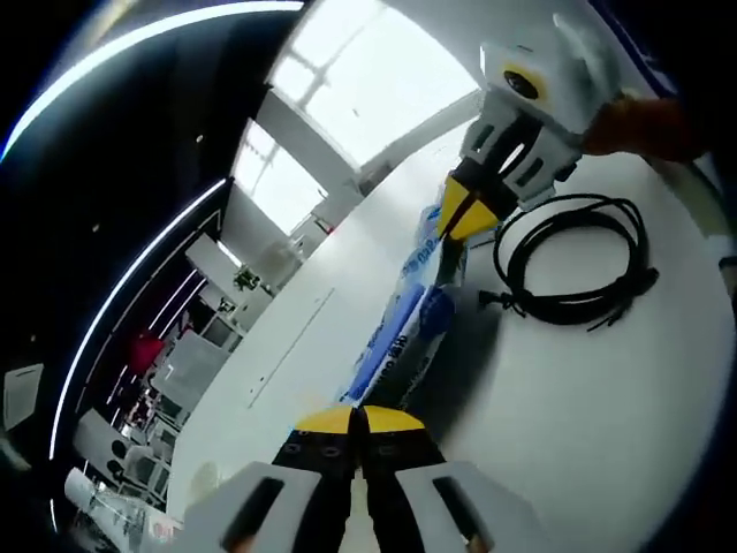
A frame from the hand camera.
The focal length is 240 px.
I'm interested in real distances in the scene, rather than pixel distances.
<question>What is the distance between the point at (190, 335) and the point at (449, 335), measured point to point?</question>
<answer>It's about 1523 millimetres.</answer>
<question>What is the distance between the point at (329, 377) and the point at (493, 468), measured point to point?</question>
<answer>It's about 208 millimetres.</answer>
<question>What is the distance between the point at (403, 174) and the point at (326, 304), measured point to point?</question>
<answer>It's about 842 millimetres.</answer>
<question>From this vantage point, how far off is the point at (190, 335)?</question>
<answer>Estimated at 1187 millimetres.</answer>
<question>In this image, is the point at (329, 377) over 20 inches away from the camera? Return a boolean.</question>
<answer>False</answer>
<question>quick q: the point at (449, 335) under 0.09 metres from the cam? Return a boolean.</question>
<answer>False</answer>
